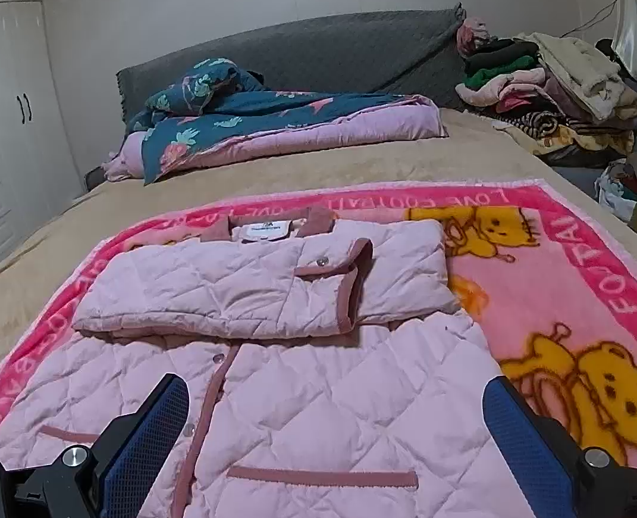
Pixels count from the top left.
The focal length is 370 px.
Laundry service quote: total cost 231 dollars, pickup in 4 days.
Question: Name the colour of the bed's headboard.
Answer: Dark grey

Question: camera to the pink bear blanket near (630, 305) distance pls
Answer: 34.3 centimeters

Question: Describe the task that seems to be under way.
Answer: A quilted jacket is being folded on a bed.

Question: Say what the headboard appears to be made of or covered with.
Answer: It appears to be covered in fabric.

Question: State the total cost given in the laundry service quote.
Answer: The total cost is 231 dollars.

